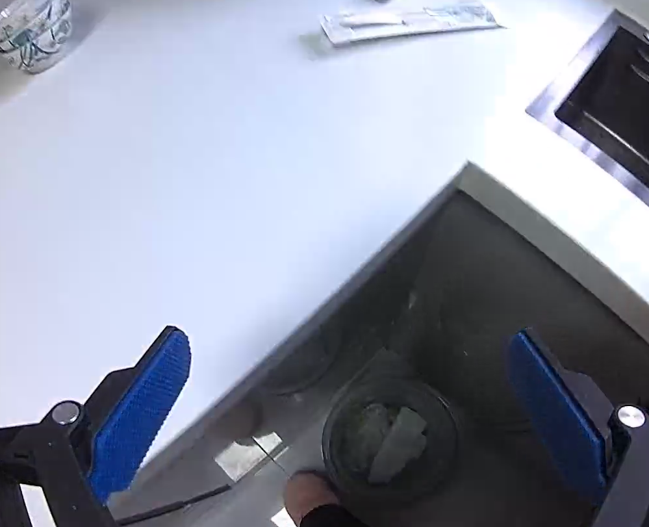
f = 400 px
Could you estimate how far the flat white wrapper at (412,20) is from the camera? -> around 0.381 m
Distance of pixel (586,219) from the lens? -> around 0.268 m
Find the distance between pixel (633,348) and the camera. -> around 0.291 m
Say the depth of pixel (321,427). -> around 0.933 m
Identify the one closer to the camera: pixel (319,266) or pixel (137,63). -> pixel (319,266)
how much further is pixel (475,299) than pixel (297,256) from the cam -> around 0.210 m
